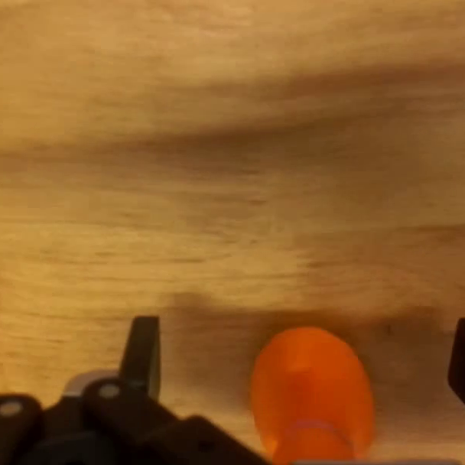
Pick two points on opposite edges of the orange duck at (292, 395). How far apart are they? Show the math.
Actual size ~ 3.6 cm
Endpoints: (250, 399), (370, 390)
Apparent size = sqrt((370 - 250)**2 + (399 - 390)**2) = 120 px
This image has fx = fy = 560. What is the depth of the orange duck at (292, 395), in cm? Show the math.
Depth = focal length * actual size / apparent size = 560 * 3.6 / 120 = 16.8 cm
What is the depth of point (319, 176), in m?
0.165
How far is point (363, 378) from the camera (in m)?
0.171
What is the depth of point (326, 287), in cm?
17.4
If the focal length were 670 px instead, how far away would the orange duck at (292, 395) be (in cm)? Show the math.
Depth = focal length * actual size / apparent size = 670 * 3.6 / 120 = 20.1 cm
